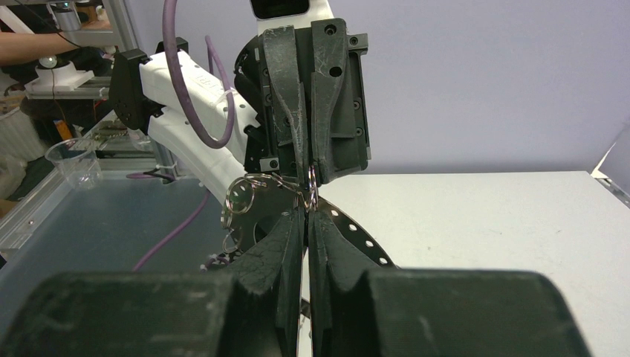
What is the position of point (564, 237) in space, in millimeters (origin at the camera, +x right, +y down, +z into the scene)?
(486, 115, 615)

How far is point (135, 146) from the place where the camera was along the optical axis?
0.82m

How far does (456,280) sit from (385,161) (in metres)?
0.76

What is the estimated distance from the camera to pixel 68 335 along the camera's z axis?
29 mm

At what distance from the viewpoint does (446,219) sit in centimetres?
65.5

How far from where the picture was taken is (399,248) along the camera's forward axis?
1.941 feet

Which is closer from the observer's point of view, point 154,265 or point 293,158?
point 293,158

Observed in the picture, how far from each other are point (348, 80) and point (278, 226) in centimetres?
12.7

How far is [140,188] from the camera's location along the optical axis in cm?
72.4

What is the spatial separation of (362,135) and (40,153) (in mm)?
2713

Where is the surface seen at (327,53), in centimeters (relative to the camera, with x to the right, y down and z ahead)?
(0.9, -7.7, 20.0)

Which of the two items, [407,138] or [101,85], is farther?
[101,85]

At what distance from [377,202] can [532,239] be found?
0.989 ft

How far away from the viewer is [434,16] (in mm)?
572

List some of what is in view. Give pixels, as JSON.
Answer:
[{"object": "keyring", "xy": [313, 195]}]

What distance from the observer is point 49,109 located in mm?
1261

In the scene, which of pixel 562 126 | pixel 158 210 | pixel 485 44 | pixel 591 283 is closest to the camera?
pixel 591 283

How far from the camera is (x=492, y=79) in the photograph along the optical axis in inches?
25.55
